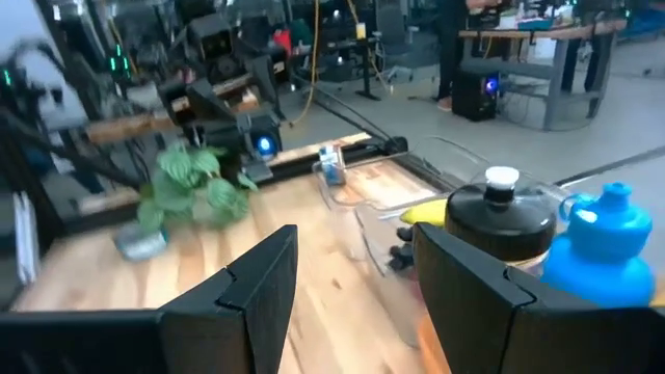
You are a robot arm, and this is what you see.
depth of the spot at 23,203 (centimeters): 62
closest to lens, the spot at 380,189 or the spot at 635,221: spot at 635,221
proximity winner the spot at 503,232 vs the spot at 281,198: spot at 503,232
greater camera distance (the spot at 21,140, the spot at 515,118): spot at 515,118
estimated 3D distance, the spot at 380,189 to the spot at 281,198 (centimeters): 21
